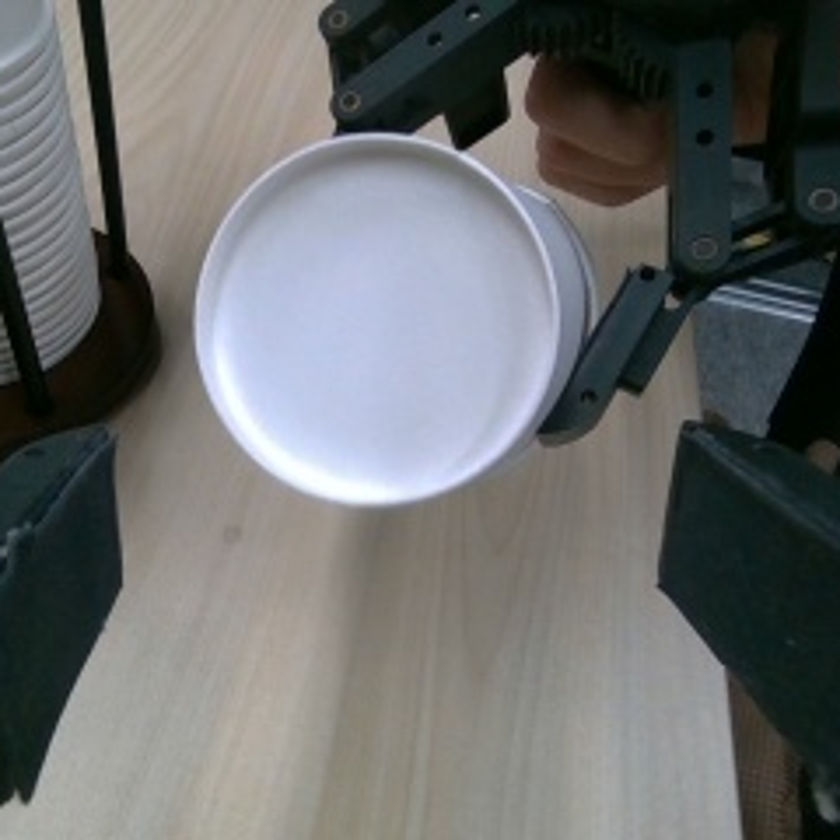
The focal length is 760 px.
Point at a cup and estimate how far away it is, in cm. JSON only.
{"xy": [393, 299], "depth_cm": 11.1}
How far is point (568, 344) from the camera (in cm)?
11.3
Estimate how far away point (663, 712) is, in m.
0.21
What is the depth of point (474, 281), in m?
0.11
